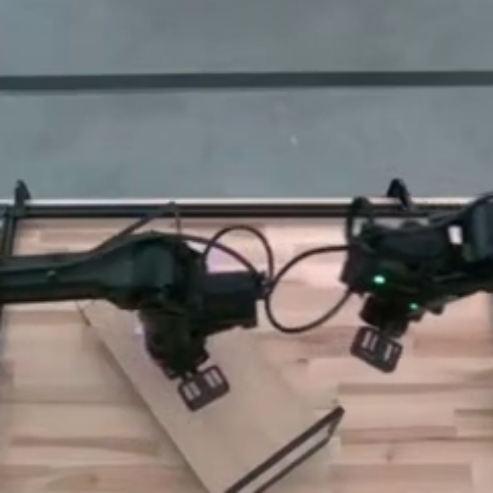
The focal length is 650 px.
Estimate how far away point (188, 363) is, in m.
0.775
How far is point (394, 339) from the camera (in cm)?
72.9
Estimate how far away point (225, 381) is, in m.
0.760
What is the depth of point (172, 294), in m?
0.640
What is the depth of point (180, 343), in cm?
75.0
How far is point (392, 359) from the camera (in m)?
0.723
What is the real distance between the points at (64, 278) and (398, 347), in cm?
37.0
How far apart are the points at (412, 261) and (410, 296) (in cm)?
8.2
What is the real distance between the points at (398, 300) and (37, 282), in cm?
38.5
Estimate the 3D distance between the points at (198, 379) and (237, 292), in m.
0.136
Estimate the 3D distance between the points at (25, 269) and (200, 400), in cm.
24.6
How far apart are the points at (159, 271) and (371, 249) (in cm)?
20.6
